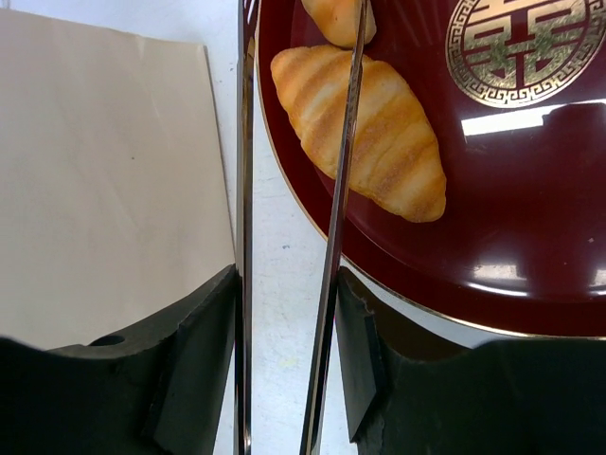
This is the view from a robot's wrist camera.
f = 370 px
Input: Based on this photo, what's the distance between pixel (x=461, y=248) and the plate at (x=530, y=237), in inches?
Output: About 1.4 in.
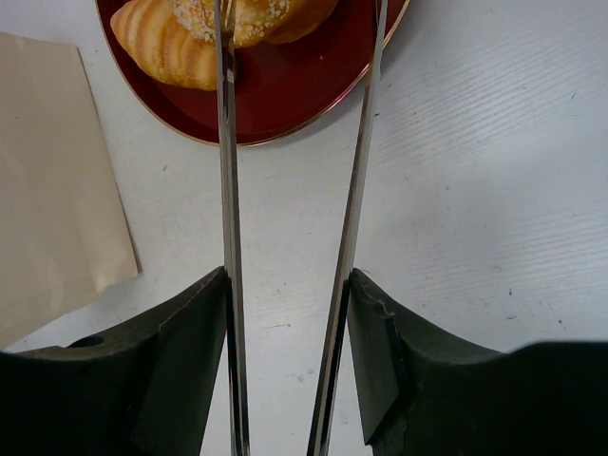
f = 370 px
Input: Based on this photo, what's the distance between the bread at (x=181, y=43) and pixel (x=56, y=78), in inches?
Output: About 6.7 in.
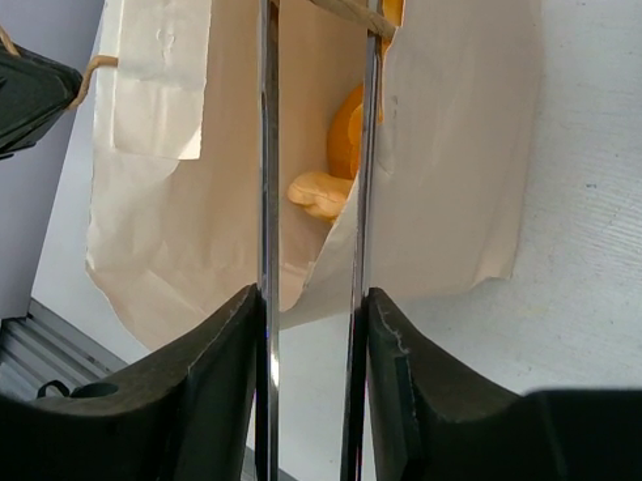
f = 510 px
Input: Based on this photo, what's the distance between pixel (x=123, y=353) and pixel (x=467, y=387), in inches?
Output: About 25.7 in.
